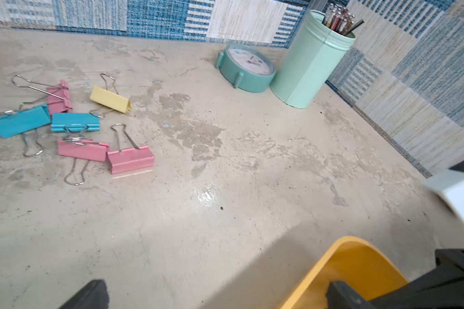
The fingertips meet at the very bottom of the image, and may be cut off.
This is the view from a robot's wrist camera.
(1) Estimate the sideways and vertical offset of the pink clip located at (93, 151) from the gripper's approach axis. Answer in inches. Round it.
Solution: Left: 6 inches, down: 1 inch
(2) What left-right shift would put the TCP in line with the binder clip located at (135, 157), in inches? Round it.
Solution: Left: 4 inches
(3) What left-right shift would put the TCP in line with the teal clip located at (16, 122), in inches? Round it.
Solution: Left: 9 inches
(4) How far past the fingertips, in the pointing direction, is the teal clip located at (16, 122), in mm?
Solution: 186 millimetres
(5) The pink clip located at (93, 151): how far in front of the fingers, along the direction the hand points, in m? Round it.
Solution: 0.18 metres
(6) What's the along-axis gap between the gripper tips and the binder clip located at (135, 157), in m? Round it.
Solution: 0.19 metres
